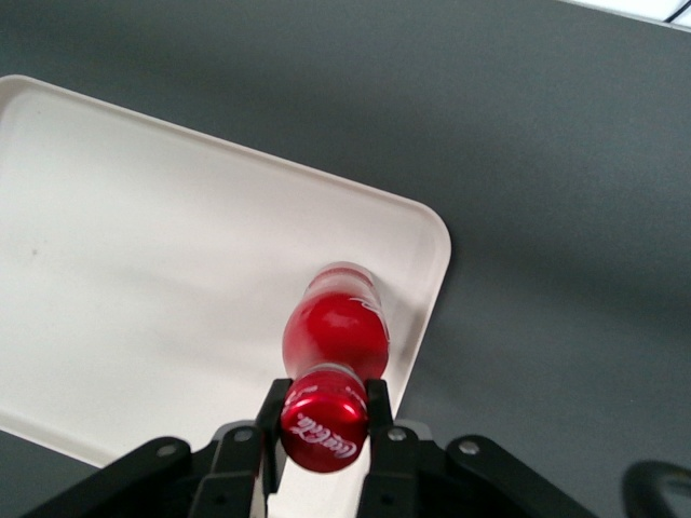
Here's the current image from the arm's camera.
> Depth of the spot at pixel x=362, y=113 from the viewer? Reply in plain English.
The photo places the spot at pixel x=362, y=113 at a depth of 31.1 cm.
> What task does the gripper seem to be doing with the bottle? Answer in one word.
Grasping
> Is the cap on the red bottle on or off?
The cap is on the bottle.
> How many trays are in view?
There is one tray in view.
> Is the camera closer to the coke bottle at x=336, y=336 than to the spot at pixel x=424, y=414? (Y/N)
Y
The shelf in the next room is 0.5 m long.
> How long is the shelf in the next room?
The shelf in the next room is 0.5 m long.
